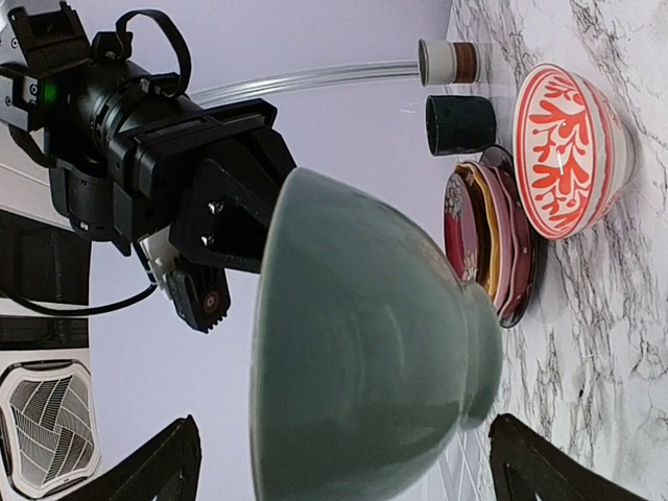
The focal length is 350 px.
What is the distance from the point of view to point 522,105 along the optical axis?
8.77 inches

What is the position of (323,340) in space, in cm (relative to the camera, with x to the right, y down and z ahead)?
(-0.4, 1.7, 7.1)

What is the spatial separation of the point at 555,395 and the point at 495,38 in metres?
0.426

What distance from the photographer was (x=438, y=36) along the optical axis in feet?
2.106

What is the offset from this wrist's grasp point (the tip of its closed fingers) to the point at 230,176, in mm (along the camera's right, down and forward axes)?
(-45, -86, 42)

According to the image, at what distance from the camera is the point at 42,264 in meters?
1.798

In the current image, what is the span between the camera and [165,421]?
0.706 meters

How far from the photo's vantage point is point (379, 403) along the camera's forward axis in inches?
2.93

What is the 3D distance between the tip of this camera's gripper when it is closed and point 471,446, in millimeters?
657

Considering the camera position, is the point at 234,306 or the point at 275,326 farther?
the point at 234,306

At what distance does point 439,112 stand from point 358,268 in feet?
1.352

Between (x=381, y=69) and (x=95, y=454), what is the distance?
8.722ft

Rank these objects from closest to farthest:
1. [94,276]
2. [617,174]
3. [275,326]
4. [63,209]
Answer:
[275,326]
[617,174]
[63,209]
[94,276]

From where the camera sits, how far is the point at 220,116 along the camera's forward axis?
0.156m

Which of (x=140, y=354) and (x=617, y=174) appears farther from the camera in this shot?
(x=140, y=354)

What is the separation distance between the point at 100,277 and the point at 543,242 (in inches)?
37.95

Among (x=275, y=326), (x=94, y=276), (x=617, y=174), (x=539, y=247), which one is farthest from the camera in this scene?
(x=94, y=276)

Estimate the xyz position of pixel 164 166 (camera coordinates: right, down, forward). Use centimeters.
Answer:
(-6.9, -3.6, 12.3)

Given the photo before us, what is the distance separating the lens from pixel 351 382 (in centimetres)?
7.2

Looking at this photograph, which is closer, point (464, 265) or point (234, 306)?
point (464, 265)

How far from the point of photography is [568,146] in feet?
0.723

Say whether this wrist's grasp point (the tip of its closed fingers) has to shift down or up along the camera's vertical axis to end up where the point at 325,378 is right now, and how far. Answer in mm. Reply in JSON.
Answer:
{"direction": "up", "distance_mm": 28}

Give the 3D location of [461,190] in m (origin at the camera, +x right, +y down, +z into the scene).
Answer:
(0.150, -0.083, 0.412)

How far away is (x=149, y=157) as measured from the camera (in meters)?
0.118

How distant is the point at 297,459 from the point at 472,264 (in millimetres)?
384

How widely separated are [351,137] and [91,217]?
626mm

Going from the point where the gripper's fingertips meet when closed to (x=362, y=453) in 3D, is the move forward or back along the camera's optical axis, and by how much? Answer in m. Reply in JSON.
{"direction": "back", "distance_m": 0.022}
